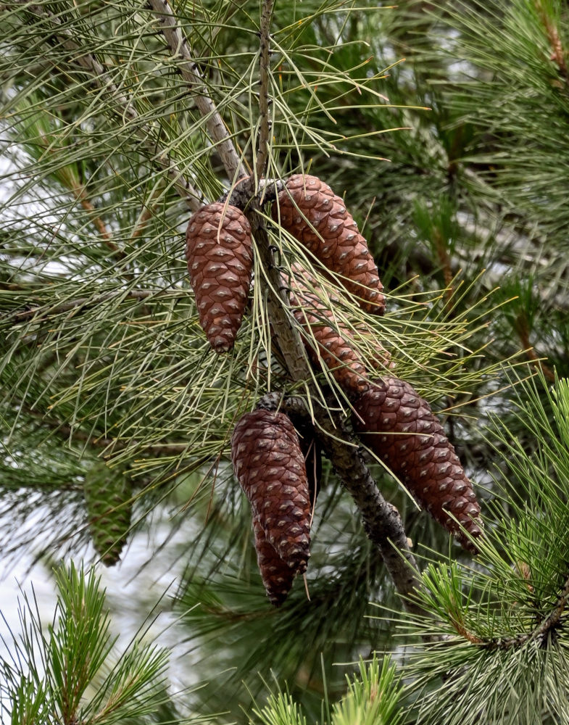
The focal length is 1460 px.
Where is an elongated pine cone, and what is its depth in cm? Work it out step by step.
Position in the image: (417, 453)
Opposite edges: (371, 386), (474, 550)
Size in pixels = √((474 - 371)² + (550 - 386)²) = 194 px
Actual size ≈ 10.1 cm
Depth = focal length × actual size / size in pixels = 1460 × 10.1 / 194 = 76.0 cm
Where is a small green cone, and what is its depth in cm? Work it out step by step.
Position in the image: (108, 510)
Opposite edges: (103, 463), (111, 565)
Size in pixels = √((111 - 103)² + (565 - 463)²) = 102 px
Actual size ≈ 7.5 cm
Depth = focal length × actual size / size in pixels = 1460 × 7.5 / 102 = 107.4 cm
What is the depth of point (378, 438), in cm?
76.7
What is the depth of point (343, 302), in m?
0.72
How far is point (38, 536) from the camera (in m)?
1.17
